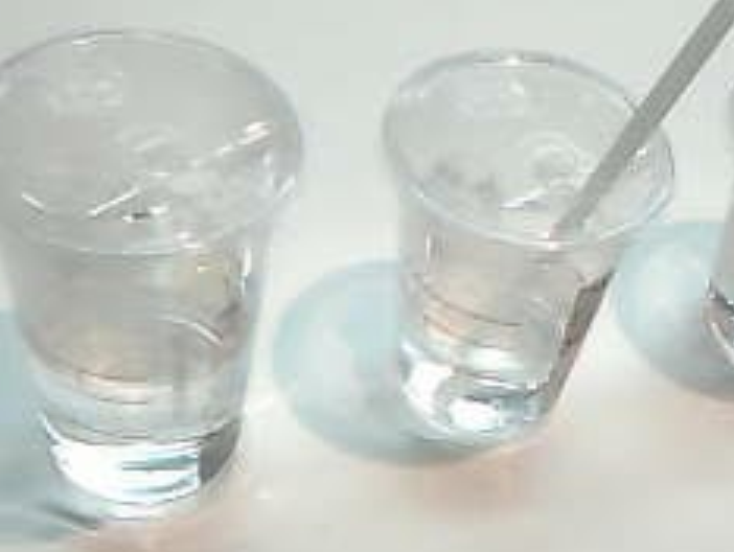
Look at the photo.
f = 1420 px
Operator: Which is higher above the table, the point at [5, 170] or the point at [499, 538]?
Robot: the point at [5, 170]
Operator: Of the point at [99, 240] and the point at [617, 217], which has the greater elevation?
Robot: the point at [99, 240]
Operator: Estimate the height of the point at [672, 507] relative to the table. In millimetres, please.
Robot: approximately 0 mm
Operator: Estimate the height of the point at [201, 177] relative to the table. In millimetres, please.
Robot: approximately 142 mm
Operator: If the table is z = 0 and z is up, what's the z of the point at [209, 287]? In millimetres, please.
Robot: approximately 119 mm
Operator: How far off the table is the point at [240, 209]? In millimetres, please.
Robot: approximately 141 mm
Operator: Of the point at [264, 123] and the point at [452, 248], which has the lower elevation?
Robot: the point at [452, 248]
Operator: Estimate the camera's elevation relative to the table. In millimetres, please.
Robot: approximately 425 mm
